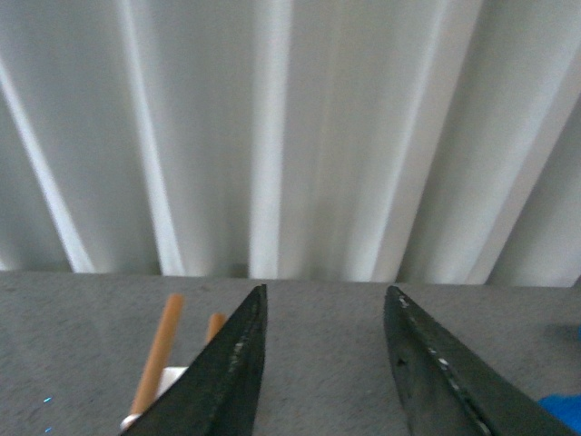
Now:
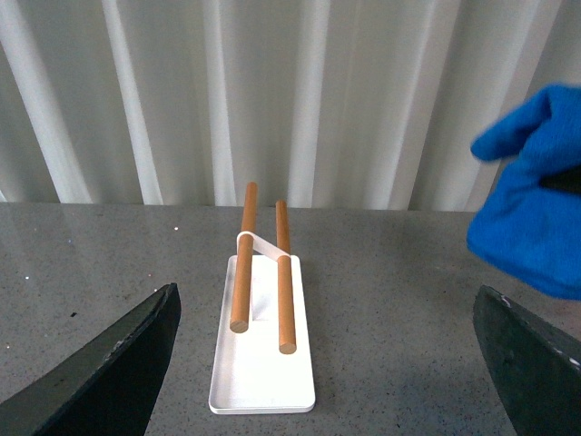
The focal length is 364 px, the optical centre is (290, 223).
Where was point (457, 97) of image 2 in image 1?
[461, 157]
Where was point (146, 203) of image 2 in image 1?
[75, 270]
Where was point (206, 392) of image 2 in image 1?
out of view
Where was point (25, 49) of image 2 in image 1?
out of view
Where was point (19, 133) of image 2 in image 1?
out of view
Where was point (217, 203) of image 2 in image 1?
[163, 271]
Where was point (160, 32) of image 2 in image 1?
[68, 73]
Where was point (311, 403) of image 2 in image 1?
out of view
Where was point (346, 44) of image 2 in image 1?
[315, 94]
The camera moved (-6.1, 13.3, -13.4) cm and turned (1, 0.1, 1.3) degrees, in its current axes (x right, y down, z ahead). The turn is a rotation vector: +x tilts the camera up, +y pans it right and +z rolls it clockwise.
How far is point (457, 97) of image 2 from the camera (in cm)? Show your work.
Same point in image 1: (461, 157)
Lens distortion: small
Without the rotation = (461, 157) rotated by (-1, -0.1, -1.3) degrees = (458, 160)
Parallax in y = 160 − 97 = 63 px
Pixels from centre = 160 − 223 = -63 px
Depth = (focal length × move down − pixels from centre × move ahead) ÷ parallax = (364 × 13.3 − (-63) × (-13.4)) ÷ 63 = (4841.2 − 844.2) ÷ 63 = 3997 ÷ 63 = 63.4 cm
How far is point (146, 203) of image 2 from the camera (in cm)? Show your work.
Same point in image 1: (75, 270)
Lens distortion: small
Without the rotation = (75, 270) rotated by (-1, -0.1, -1.3) degrees = (75, 281)
Parallax in y = 281 − 203 = 78 px
Pixels from centre = 281 − 223 = 58 px
Depth = (focal length × move down − pixels from centre × move ahead) ÷ parallax = (364 × 13.3 − 58 × (-13.4)) ÷ 78 = (4841.2 − (-777.2)) ÷ 78 = 5618.4 ÷ 78 = 72.0 cm
